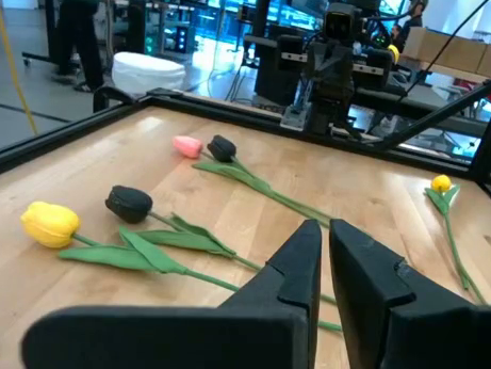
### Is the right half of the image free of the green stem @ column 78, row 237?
Yes.

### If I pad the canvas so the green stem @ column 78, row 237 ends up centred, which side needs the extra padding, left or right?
Left.

